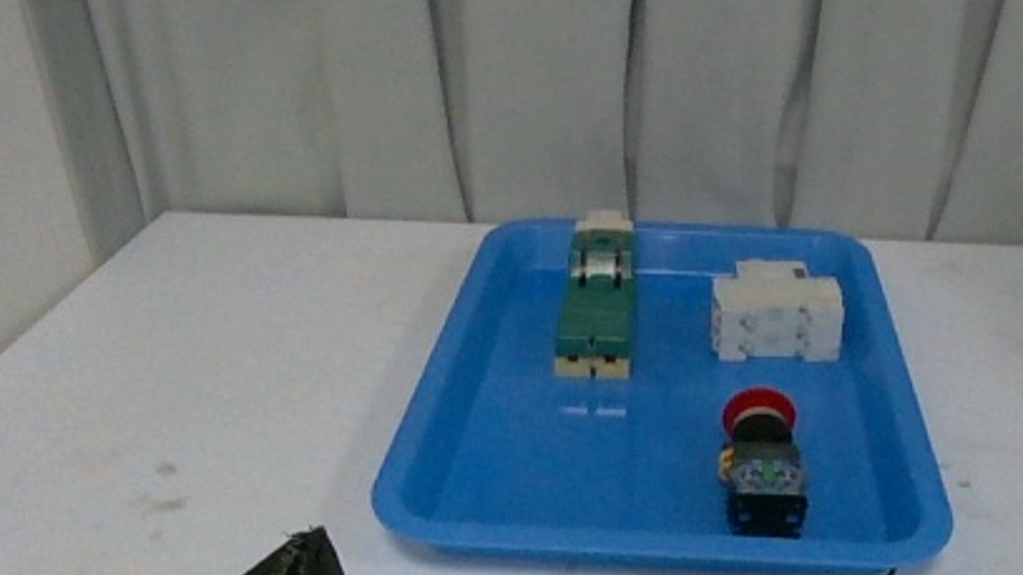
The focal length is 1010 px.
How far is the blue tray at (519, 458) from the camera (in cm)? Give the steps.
Real span ≈ 26.1 cm
Edge pixels: (422, 381), (919, 409)
Apparent span = √((919 − 422)² + (409 − 381)²) = 498 px
Distance = focal length × real span ÷ apparent span = 1010 × 26.1 ÷ 498 = 52.9 cm
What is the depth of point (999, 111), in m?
0.682
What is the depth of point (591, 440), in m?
0.540
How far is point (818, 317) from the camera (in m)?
0.591
